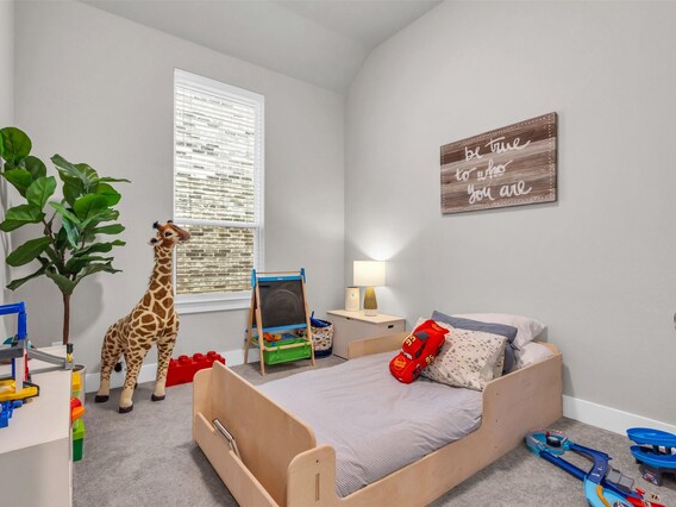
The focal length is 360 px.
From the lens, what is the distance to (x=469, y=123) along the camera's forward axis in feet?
9.76

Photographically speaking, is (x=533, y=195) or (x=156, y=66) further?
(x=156, y=66)

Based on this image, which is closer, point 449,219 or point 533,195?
point 533,195

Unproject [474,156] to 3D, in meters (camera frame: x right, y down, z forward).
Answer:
(1.09, -0.78, 2.91)

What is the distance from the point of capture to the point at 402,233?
3548 mm

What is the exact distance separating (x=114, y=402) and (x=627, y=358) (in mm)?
3362

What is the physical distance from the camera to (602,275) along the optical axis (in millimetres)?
2290

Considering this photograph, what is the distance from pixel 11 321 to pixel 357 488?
2418mm

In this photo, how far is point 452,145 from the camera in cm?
306

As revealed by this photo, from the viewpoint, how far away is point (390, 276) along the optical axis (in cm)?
368

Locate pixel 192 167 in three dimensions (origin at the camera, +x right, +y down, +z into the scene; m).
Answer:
(-1.36, -0.80, 3.28)

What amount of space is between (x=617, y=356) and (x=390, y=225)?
205 cm

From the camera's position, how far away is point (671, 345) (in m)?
2.05

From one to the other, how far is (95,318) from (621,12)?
13.6 ft

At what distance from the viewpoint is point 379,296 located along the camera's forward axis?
3.83m

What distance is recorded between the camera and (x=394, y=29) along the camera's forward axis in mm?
3572

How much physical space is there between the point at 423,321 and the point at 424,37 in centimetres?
262

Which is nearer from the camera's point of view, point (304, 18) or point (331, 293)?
point (304, 18)

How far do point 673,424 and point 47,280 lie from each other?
4124 mm

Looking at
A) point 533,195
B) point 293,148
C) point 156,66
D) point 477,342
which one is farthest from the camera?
point 293,148

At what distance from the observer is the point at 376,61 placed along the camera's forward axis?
12.7ft

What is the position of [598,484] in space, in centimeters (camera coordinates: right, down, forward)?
(110, 98, 156)

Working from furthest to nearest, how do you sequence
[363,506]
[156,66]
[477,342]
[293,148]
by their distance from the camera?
1. [293,148]
2. [156,66]
3. [477,342]
4. [363,506]
